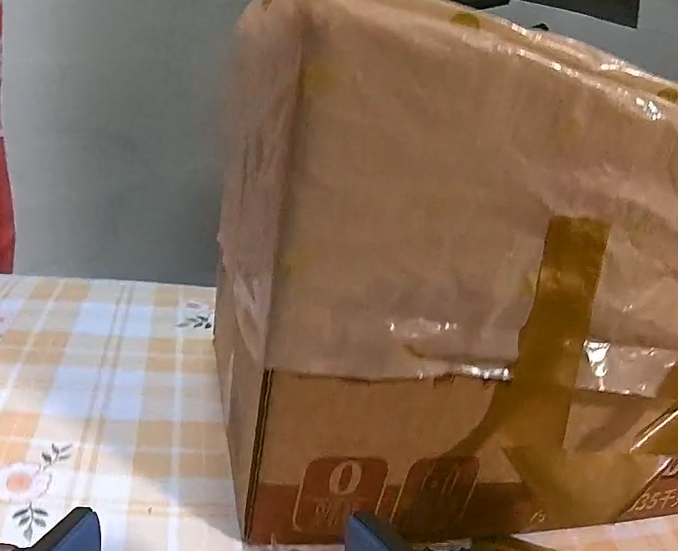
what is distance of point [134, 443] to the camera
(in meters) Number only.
0.287
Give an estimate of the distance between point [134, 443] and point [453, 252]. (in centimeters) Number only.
19.3
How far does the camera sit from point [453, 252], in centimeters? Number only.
20.3
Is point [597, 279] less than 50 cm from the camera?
Yes
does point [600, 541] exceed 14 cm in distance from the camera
Yes
